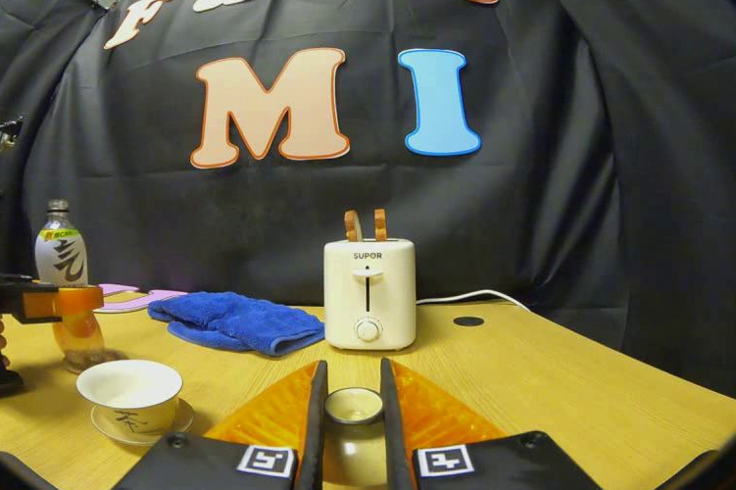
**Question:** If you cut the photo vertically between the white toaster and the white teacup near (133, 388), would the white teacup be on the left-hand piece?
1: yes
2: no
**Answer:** 1

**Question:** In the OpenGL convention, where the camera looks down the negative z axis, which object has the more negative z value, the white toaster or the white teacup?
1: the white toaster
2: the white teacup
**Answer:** 1

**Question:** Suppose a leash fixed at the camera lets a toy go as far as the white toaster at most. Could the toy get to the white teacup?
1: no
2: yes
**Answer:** 2

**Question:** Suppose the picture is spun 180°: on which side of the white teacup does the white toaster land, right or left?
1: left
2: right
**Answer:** 1

